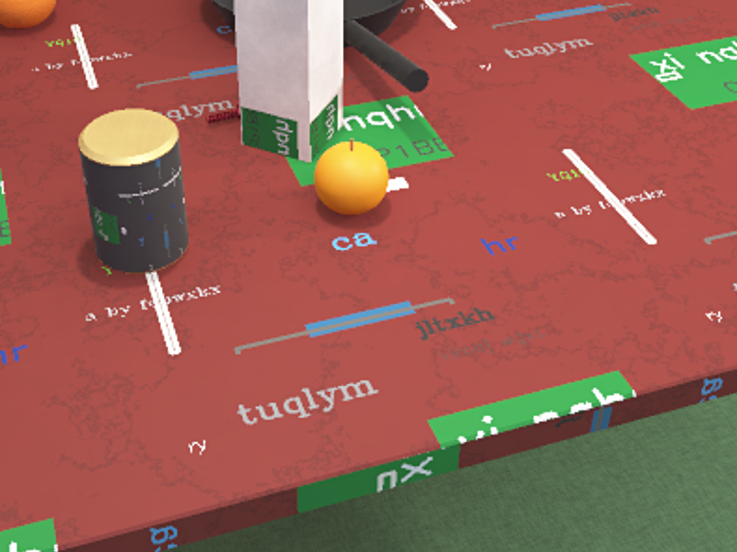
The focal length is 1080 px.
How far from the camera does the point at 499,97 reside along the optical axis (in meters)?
1.04

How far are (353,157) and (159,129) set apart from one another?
0.16 m

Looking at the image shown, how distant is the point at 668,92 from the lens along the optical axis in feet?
3.47

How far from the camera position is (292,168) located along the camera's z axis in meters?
0.95

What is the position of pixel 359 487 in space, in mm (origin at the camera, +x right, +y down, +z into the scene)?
(-7, 135, 712)

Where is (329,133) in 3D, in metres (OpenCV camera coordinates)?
(-0.036, -0.130, 0.975)

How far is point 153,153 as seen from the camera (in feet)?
2.53

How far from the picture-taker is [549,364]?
773 millimetres

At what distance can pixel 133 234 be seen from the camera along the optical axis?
2.637ft

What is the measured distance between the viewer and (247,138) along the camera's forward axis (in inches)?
38.05

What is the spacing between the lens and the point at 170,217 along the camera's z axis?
0.81 m
